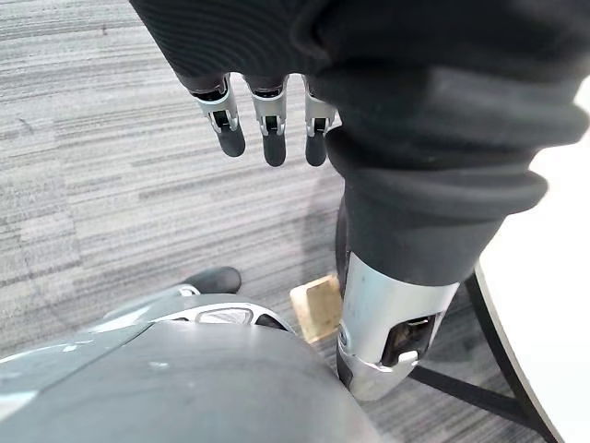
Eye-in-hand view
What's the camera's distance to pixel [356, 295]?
~8.7 cm
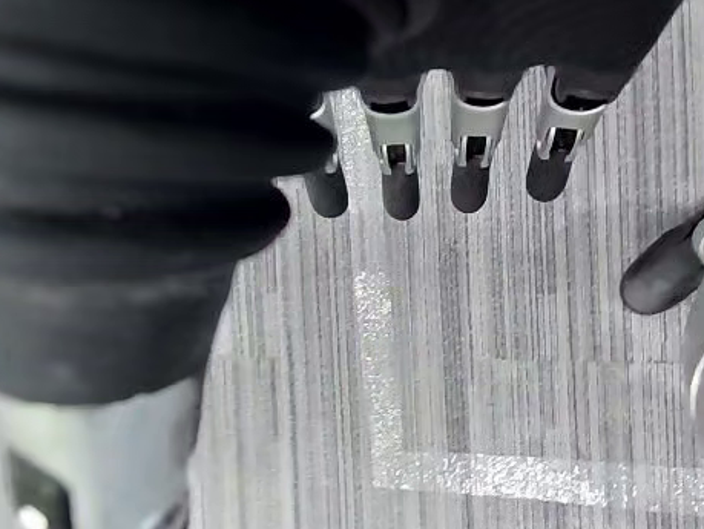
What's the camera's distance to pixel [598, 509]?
~51.9 cm
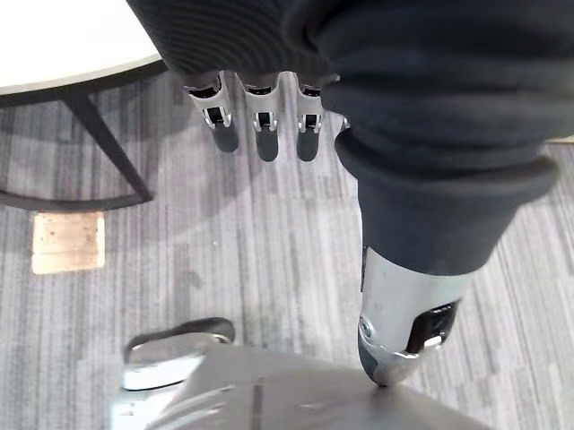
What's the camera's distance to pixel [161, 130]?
~60.0 cm
